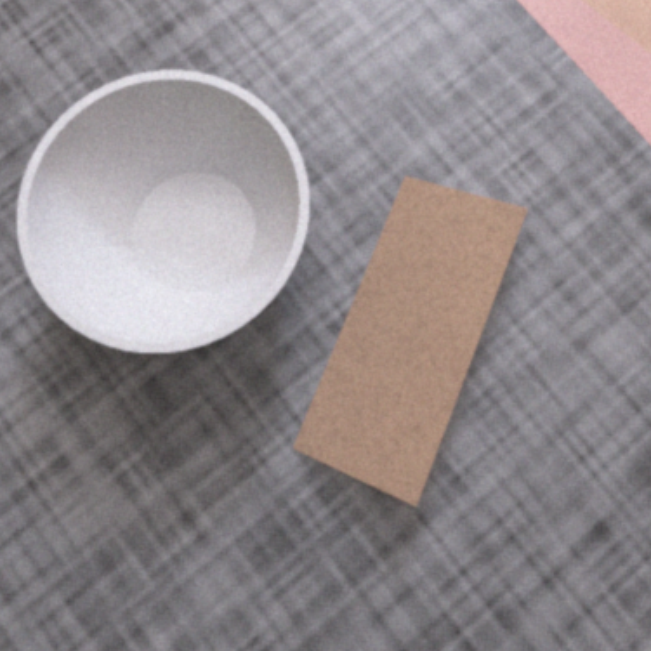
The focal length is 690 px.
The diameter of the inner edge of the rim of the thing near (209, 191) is 108 mm.
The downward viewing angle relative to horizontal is 82°.
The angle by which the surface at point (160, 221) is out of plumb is 90°.
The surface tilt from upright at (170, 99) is 23°.
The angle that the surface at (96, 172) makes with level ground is 56°.
